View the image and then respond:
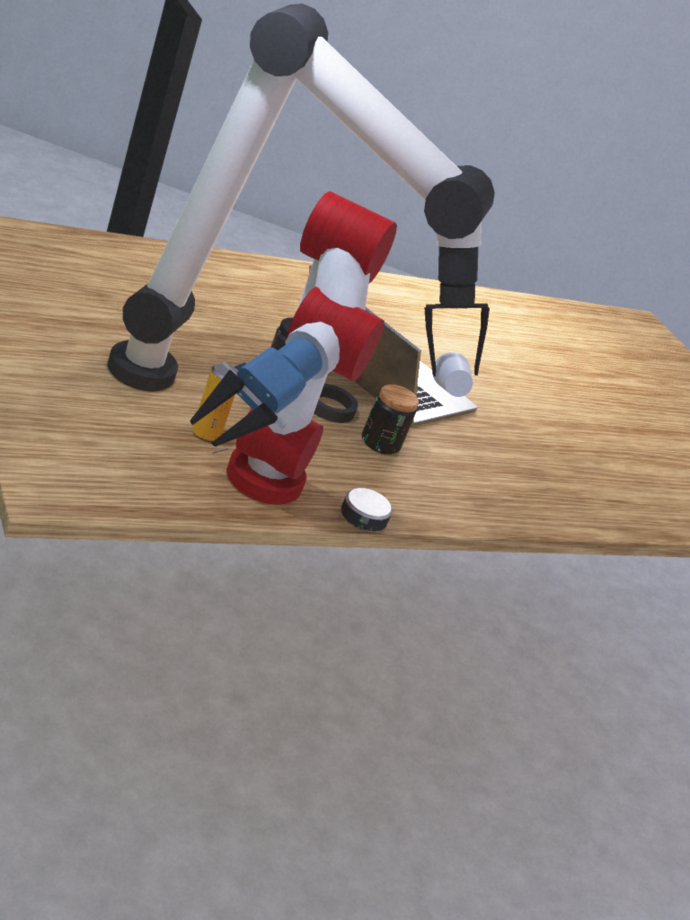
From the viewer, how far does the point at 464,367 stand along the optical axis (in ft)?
7.001

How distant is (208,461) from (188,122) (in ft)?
11.021

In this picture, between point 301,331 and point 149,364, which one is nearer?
point 301,331

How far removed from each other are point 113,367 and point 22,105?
3356 mm

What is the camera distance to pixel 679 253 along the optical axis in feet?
17.265

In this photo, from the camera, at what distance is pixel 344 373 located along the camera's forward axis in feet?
6.100

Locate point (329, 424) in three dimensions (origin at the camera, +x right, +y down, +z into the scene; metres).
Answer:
(-0.030, -0.068, 2.414)

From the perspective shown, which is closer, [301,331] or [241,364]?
[301,331]

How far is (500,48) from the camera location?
16.161 feet

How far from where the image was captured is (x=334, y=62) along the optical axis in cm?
197.7

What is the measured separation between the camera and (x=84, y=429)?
6.991ft

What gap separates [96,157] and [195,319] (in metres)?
3.001

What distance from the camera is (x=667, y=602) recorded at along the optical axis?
3933 mm

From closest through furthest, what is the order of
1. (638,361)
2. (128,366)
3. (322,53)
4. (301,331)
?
1. (301,331)
2. (322,53)
3. (128,366)
4. (638,361)

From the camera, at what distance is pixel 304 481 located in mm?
2159

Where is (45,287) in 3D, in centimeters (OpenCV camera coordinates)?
(-58.8, -33.9, 248.9)

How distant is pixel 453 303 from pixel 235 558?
1477 millimetres
